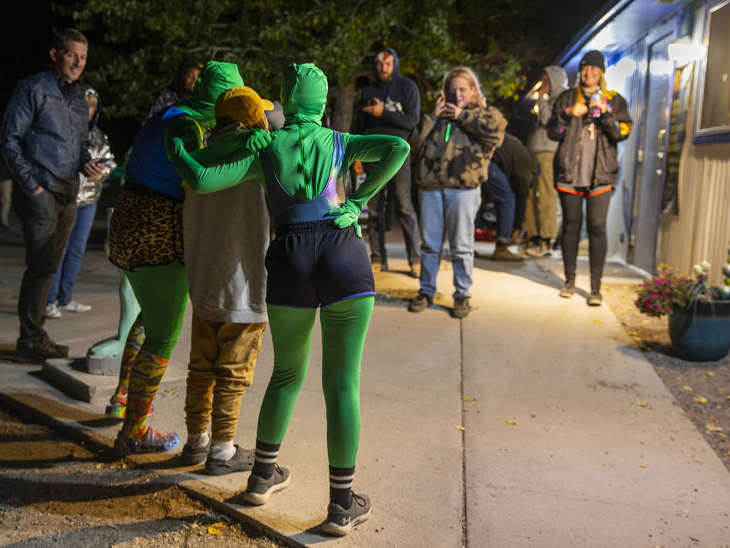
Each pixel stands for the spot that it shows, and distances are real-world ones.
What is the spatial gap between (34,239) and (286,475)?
108 inches

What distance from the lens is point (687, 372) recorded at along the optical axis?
550cm

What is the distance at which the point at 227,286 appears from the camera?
10.7 feet

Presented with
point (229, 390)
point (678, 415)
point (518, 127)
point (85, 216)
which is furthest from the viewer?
point (518, 127)

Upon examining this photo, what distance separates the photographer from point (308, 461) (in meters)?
3.73

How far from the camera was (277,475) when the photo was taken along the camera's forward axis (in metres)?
3.40

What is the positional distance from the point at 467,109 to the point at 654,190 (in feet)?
13.4

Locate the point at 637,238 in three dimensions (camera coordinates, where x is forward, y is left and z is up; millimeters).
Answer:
(9903, -3575, 462)

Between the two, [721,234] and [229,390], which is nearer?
[229,390]

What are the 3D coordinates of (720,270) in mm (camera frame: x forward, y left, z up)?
(6925, -3257, 35)

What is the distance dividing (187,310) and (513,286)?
3446 mm

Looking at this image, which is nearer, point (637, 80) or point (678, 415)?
point (678, 415)

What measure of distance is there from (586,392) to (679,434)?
2.38 ft

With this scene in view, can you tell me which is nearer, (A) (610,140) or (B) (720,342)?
(B) (720,342)

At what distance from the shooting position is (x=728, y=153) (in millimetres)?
6909

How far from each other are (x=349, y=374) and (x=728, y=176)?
5312mm

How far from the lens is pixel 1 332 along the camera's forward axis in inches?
238

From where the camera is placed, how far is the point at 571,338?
238 inches

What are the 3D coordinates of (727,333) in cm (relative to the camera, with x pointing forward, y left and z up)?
(562, -269, -44)

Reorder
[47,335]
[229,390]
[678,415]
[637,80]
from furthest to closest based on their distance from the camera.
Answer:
1. [637,80]
2. [47,335]
3. [678,415]
4. [229,390]

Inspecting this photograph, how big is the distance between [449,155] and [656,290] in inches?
77.5

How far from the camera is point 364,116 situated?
7.59 m

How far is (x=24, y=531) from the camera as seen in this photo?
3127 mm
